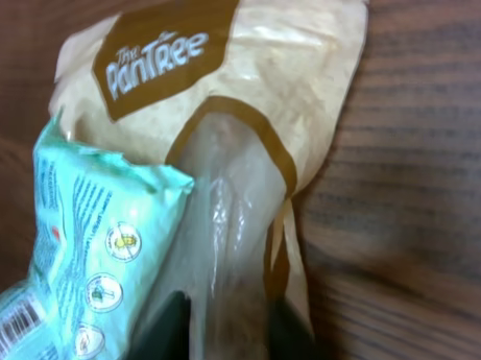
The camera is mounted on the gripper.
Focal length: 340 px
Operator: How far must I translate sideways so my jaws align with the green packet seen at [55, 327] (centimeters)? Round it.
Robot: 7 centimetres to the left
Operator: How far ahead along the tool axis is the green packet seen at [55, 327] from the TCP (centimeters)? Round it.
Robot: around 3 centimetres
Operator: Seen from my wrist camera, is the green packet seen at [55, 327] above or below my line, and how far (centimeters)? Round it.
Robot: 4 centimetres down
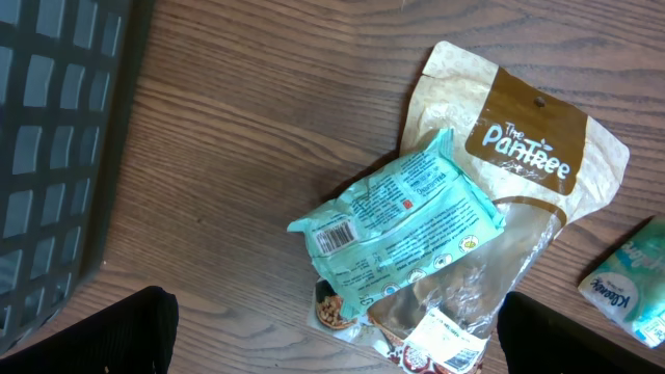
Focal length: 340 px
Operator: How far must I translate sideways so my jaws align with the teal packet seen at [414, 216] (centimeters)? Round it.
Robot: 5 centimetres to the right
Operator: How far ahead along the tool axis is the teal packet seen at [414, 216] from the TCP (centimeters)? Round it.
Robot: around 11 centimetres
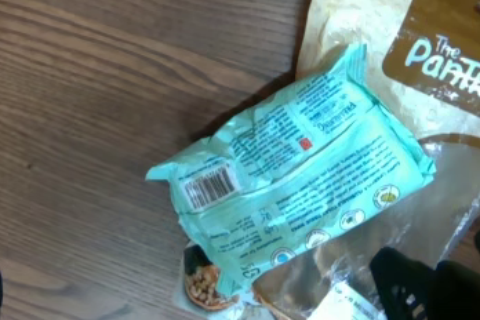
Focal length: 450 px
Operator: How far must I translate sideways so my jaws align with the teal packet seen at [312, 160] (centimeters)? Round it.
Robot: 5 centimetres to the right
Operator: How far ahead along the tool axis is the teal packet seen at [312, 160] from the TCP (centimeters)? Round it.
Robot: around 11 centimetres
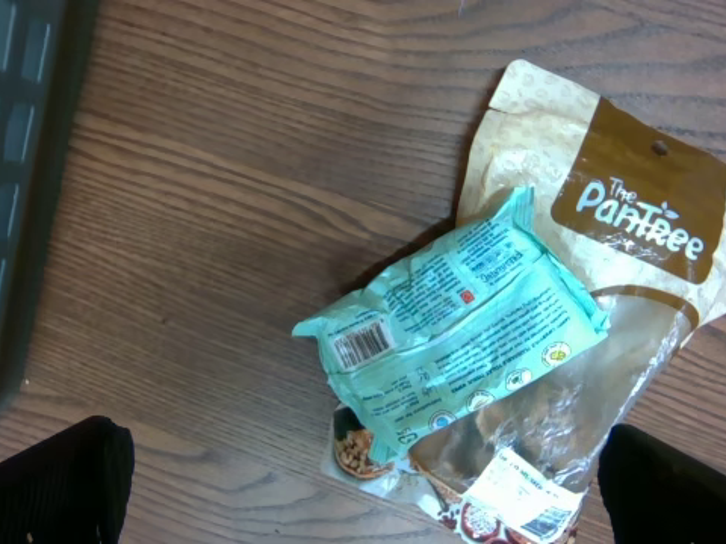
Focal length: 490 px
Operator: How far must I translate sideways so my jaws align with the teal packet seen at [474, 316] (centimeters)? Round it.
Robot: 5 centimetres to the right
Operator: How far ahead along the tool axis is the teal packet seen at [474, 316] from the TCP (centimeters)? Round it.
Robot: around 11 centimetres
